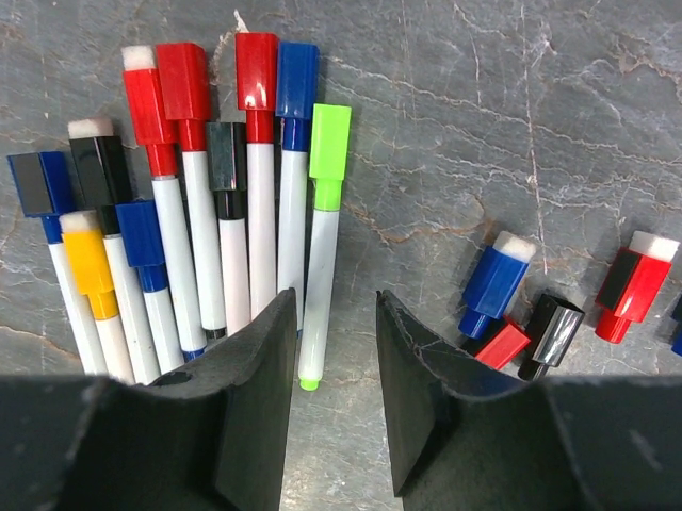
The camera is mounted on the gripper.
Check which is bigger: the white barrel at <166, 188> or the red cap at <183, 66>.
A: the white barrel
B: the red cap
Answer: A
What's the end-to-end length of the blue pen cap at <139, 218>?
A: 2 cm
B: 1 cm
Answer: A
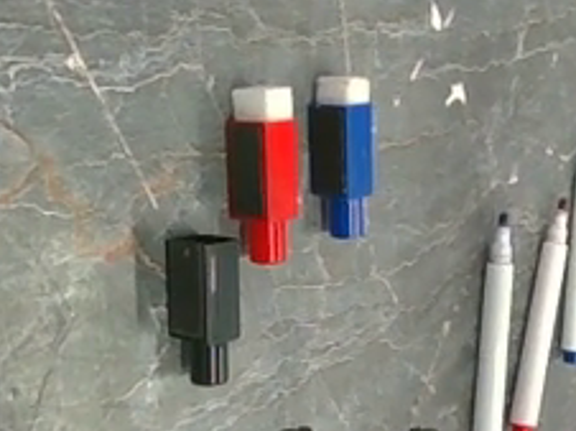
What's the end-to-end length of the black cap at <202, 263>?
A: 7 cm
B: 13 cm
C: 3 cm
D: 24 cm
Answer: C
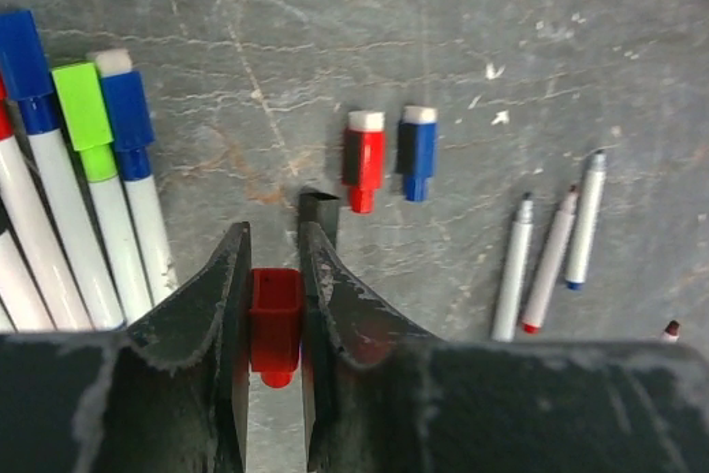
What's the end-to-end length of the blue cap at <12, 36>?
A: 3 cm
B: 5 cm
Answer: A
